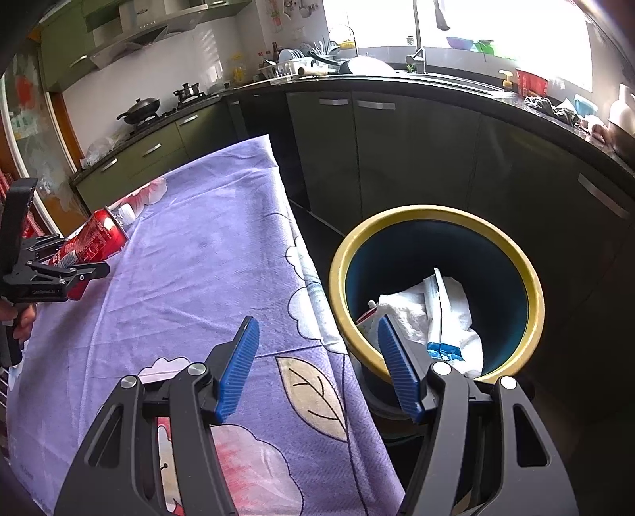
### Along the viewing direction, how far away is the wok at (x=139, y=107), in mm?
1184 mm.

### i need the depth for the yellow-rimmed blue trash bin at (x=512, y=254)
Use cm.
21.8 cm.

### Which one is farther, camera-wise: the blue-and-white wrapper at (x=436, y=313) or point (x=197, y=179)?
Point (x=197, y=179).

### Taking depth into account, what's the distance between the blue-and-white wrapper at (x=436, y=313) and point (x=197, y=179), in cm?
38.4 cm.

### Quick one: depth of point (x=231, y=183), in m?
0.313 m.

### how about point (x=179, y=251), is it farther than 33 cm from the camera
No.

